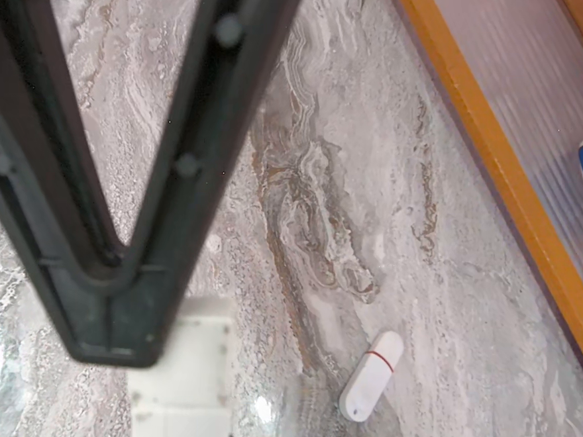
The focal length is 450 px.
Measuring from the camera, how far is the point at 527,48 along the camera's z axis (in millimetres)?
445

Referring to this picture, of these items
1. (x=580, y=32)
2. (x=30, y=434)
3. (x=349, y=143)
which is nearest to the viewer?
(x=30, y=434)

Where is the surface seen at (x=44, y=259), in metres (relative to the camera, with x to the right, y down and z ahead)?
(-0.035, 0.005, 0.058)

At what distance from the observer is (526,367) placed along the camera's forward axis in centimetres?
34.5

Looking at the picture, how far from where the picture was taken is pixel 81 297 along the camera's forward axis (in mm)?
60

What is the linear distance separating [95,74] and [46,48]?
20.4 centimetres

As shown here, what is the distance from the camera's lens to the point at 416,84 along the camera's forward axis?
38.4 centimetres

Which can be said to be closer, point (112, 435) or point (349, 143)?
point (112, 435)

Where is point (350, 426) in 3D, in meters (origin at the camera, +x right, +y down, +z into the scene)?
(0.032, 0.112, 0.264)

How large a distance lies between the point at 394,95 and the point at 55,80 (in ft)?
1.058

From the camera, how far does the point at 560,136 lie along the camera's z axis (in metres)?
0.423

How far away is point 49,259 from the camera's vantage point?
2.29 inches

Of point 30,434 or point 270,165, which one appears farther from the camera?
point 270,165

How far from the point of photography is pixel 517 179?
0.364 meters

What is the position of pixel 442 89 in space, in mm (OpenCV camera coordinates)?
(107, -89, 396)

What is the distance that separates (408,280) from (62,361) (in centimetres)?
22.3

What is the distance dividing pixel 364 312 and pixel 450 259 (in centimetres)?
8.3

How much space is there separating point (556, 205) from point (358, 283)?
18.4 centimetres

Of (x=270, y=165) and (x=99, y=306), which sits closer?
(x=99, y=306)

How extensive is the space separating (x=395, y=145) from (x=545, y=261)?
0.400 feet

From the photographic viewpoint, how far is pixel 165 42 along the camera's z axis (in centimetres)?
28.4

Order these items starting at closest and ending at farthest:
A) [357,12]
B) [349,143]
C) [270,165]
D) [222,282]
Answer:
[222,282] → [270,165] → [349,143] → [357,12]

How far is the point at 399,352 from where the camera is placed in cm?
28.8
